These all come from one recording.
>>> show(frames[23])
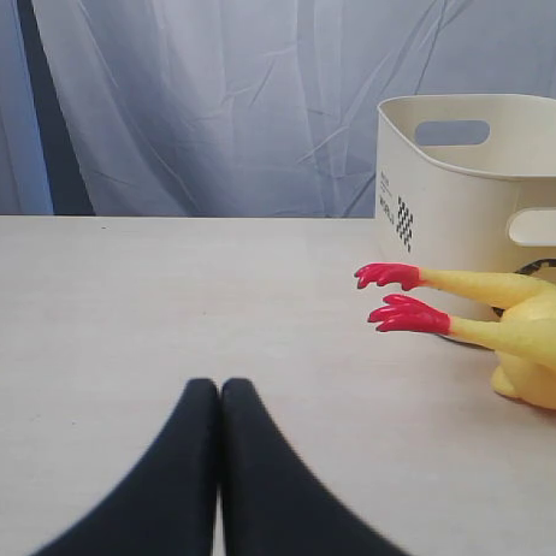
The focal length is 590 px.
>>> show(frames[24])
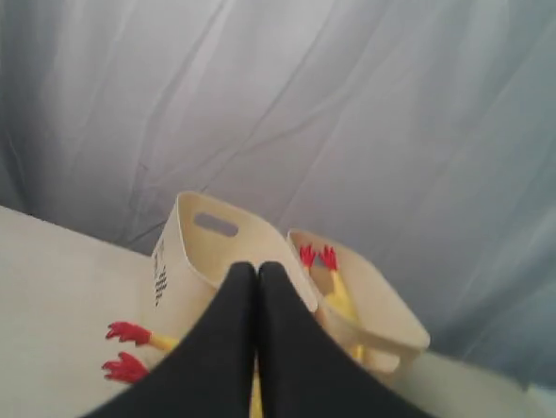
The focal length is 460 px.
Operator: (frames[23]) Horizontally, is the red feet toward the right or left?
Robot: right
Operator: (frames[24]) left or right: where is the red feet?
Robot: left
